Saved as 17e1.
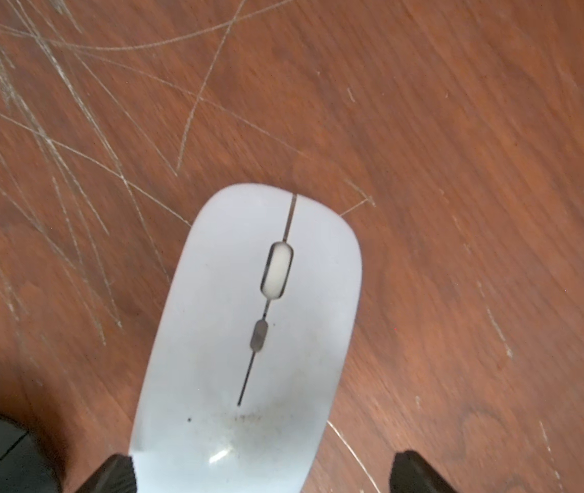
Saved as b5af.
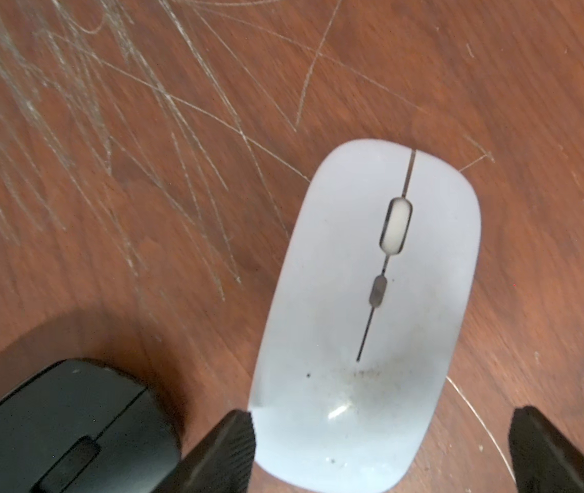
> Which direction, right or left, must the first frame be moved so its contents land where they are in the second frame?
Right
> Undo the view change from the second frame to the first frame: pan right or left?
Left
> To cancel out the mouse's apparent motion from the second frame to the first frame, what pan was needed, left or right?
Left
